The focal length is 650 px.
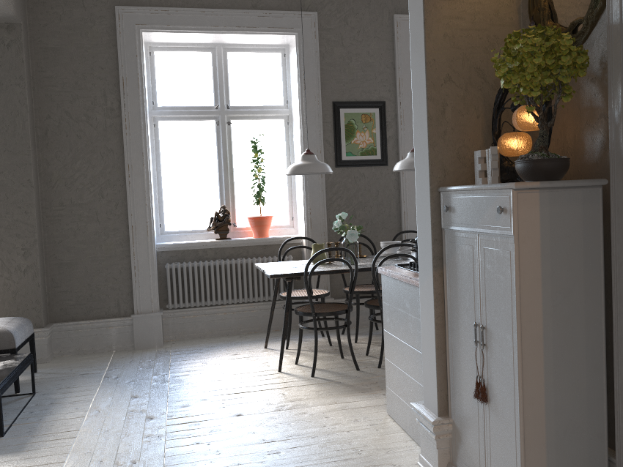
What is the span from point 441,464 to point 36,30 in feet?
15.8

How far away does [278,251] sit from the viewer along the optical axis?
627 centimetres

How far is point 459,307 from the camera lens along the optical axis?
8.61ft

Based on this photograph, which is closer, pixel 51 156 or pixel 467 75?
pixel 467 75

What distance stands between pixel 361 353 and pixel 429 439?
232cm

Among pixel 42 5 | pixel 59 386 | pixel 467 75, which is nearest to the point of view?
pixel 467 75

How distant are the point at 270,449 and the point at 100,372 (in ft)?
7.40

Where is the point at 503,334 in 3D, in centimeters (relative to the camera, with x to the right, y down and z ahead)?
(68, 36, 226)

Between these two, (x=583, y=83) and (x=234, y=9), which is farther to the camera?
(x=234, y=9)

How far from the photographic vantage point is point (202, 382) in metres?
4.63

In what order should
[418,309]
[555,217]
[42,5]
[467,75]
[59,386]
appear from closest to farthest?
[555,217] → [467,75] → [418,309] → [59,386] → [42,5]

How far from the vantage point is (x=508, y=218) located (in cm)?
217

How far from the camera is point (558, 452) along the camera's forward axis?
7.23 feet

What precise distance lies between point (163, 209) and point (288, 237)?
3.96 feet

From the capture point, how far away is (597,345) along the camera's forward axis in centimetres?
222

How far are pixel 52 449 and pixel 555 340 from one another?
270cm

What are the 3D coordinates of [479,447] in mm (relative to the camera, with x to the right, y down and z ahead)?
(660, 841, 2514)

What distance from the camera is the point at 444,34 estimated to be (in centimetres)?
273

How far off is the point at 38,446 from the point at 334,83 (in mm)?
3955

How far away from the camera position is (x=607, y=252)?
7.56ft

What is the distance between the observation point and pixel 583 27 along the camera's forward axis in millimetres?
2341

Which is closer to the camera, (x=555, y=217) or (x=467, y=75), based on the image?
(x=555, y=217)

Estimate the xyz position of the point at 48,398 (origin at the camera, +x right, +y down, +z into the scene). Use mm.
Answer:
(-1761, 1107, 4470)
